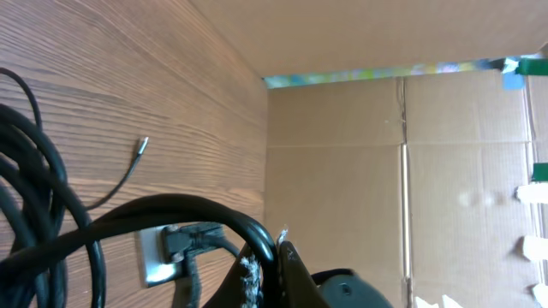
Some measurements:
Is the point at <79, 158> less than 10cm out from the lens? Yes or no?
no
I want to know how far the point at <350, 255> is from the point at <79, 158>.
73.6cm
What's the camera's distance to the point at <350, 255>?
82.7cm
Does the point at <427, 192> lie farther from the camera than the point at <86, 258>? Yes or no?
yes
Nearer to camera: the point at <468, 190>, or the point at <314, 124>?
the point at <468, 190>
